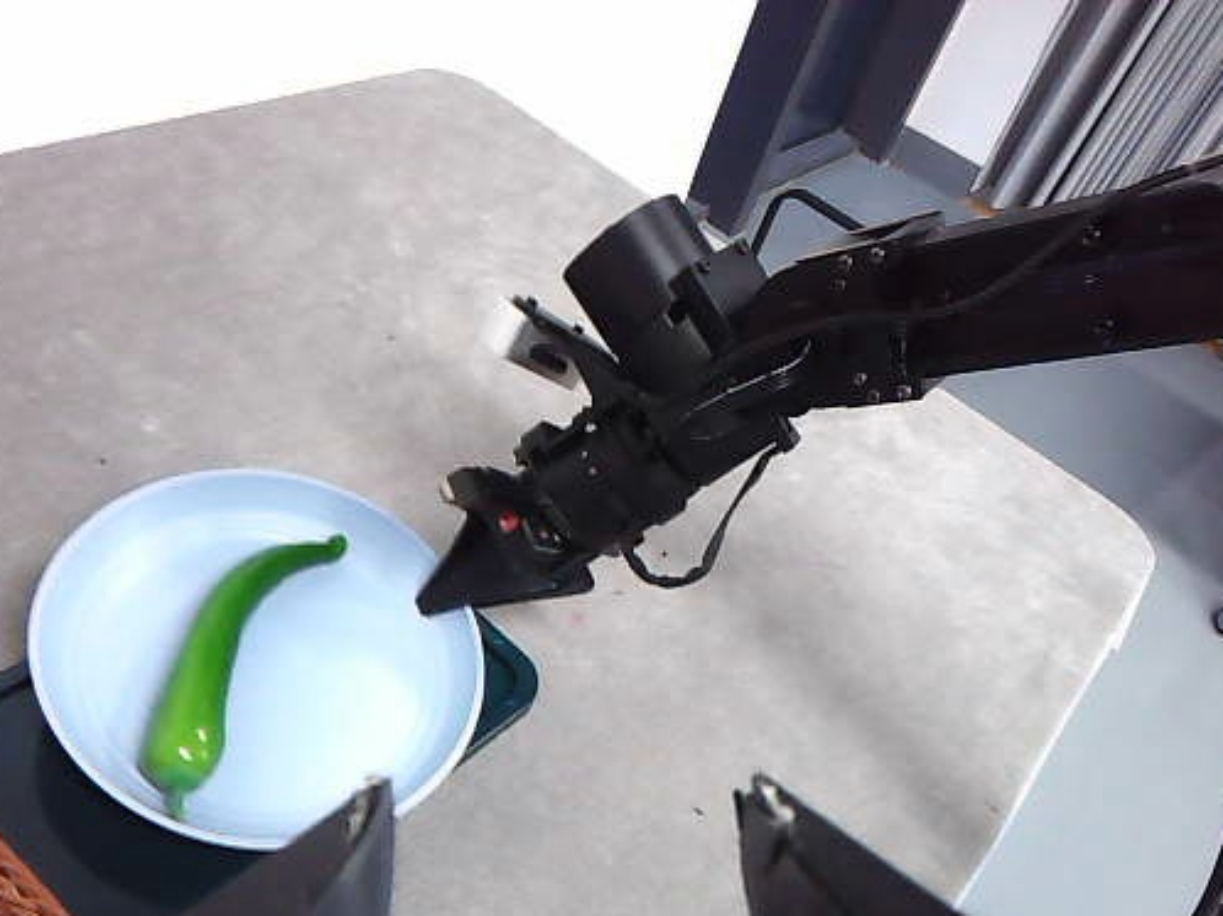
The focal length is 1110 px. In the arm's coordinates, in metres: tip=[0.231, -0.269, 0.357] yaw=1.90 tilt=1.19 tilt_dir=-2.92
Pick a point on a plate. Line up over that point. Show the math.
Plate: pixel (369, 688)
Going straight down, the gripper lands: below the picture
Gap right in the picture ≈ -0.018 m
Gap up in the picture ≈ 0.293 m
Picture right, in the arm's axes = (cos(yaw), sin(yaw)) = (cos(1.90), sin(1.90)) = (-0.323, 0.946)
Picture up, in the arm's axes = (-sin(yaw), cos(yaw)) = (-0.946, -0.323)
Move = gap right × picture right + gap up × picture up = -0.018 × (-0.323, 0.946) + 0.293 × (-0.946, -0.323) = (-0.271, -0.112) m
Target = tip + move = (0.231, -0.269) + (-0.271, -0.112) = (-0.040, -0.381) m
Distance to move = √((-0.271)² + (-0.112)²) = 0.293 m
Lined up before moving (within 0.02 m)? 0.293 ≥ 0.02, so no
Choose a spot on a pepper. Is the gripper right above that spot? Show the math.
Pepper: pixel (222, 659)
Going straight down, the gripper lands: below the picture
Gap right in the picture ≈ -0.089 m
Gap up in the picture ≈ 0.284 m
Picture right, in the arm's axes = (cos(yaw), sin(yaw)) = (cos(1.90), sin(1.90)) = (-0.323, 0.946)
Picture up, in the arm's axes = (-sin(yaw), cos(yaw)) = (-0.946, -0.323)
Move = gap right × picture right + gap up × picture up = -0.089 × (-0.323, 0.946) + 0.284 × (-0.946, -0.323) = (-0.240, -0.176) m
Target = tip + move = (0.231, -0.269) + (-0.240, -0.176) = (-0.009, -0.445) m
Distance to move = √((-0.240)² + (-0.176)²) = 0.298 m
Lined up (within 0.02 m)? 0.298 ≥ 0.02, so no
